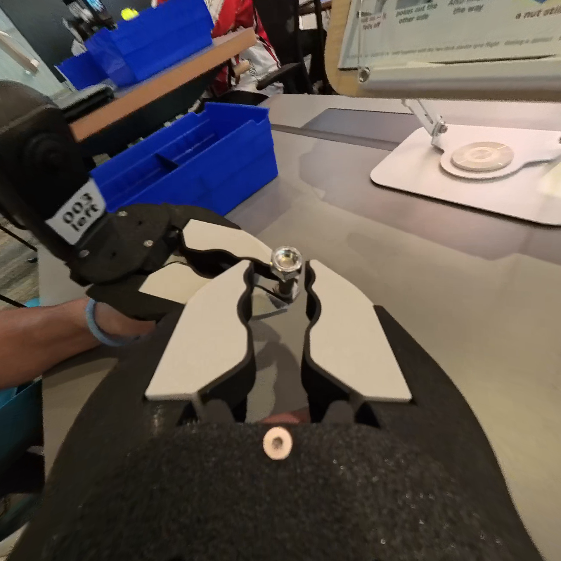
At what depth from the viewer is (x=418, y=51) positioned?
0.208 m

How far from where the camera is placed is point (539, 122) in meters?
0.317

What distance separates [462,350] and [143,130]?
2.640ft

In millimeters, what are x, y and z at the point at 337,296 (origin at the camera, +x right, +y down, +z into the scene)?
(24, 7, 97)

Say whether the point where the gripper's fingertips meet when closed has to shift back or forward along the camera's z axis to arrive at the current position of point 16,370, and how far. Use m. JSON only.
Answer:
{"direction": "forward", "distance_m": 0.123}

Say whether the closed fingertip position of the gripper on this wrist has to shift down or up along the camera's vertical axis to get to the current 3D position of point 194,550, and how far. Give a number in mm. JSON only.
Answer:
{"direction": "down", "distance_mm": 52}

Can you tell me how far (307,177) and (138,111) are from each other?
19.76 inches

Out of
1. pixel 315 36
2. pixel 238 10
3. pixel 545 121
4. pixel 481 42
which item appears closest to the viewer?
pixel 481 42

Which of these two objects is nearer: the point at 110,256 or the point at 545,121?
the point at 110,256

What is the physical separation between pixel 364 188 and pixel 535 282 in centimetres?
21.5

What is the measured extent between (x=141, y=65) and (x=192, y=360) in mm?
851

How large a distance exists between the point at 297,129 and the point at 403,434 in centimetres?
59.9

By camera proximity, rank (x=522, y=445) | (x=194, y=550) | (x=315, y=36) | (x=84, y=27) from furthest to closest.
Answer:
(x=315, y=36) → (x=84, y=27) → (x=522, y=445) → (x=194, y=550)

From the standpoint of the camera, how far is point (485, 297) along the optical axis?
8.09 inches

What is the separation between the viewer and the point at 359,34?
0.784ft

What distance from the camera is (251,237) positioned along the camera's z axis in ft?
0.557

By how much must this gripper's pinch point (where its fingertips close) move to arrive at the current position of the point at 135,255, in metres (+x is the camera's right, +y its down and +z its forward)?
(-0.096, -0.007, 0.013)

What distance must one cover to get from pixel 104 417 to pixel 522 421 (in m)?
0.230

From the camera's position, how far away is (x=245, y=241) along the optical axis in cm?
16.7

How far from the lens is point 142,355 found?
0.238ft

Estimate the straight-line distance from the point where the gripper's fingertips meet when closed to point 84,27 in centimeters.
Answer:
111.7

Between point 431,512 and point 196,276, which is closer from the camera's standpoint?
point 431,512

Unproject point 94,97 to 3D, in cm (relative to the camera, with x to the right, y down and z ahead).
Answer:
(-40.8, -40.3, 51.7)

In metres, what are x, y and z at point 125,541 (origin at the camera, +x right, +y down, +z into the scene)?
(-0.025, 0.042, 0.038)

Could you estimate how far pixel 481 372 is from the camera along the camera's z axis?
0.175m

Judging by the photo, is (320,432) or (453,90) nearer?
(320,432)

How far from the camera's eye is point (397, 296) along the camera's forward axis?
0.229 metres
